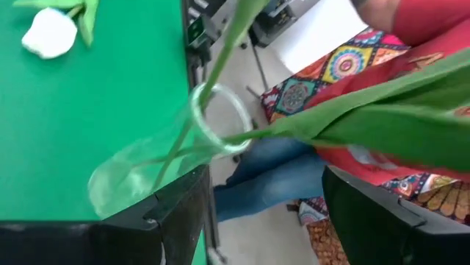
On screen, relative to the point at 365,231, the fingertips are higher.
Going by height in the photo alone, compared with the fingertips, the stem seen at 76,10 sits higher.
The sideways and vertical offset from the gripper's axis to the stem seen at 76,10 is 18.9cm left and 9.5cm up.
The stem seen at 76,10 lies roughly 28.7cm from the fingertips.
